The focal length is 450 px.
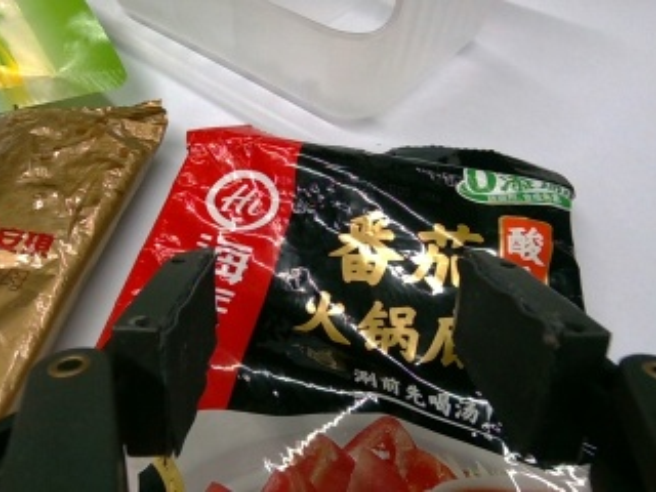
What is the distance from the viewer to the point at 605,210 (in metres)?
0.20

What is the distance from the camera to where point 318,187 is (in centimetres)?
16.1

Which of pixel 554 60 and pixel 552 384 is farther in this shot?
pixel 554 60

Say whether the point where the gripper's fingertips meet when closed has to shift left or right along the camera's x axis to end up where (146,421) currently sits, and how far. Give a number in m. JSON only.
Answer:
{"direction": "left", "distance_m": 0.027}

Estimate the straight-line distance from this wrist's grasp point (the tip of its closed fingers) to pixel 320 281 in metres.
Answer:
0.03

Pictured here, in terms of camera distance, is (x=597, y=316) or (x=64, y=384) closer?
(x=64, y=384)

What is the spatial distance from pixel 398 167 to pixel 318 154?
30 millimetres

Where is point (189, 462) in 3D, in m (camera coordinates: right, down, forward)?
(-0.033, 0.052, 0.104)

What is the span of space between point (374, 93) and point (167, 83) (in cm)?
12.0

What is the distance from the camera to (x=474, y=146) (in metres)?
0.22

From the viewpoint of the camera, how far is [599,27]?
292mm

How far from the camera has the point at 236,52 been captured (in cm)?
23.3

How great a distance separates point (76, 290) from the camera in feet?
0.49

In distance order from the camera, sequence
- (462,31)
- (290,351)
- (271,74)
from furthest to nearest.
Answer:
(462,31)
(271,74)
(290,351)

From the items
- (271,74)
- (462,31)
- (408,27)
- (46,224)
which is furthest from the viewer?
(462,31)

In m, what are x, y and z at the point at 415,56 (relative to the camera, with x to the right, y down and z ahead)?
(0.042, -0.091, 0.218)

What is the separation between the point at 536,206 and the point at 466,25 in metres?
0.14

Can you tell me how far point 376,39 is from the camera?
0.599 feet

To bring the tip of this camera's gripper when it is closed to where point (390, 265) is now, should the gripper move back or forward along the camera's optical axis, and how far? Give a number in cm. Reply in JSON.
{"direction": "forward", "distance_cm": 3.4}

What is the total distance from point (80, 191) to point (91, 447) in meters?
0.14

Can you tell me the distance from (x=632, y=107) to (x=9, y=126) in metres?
0.30

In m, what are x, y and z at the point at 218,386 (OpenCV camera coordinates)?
(-0.029, 0.037, 0.115)

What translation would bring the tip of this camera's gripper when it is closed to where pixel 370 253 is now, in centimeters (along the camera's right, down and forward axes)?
(1.4, -0.4, 3.6)

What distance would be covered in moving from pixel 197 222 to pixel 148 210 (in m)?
0.05

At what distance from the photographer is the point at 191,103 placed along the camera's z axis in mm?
235

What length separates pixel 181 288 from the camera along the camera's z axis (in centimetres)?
7.7

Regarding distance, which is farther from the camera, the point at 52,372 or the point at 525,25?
the point at 525,25
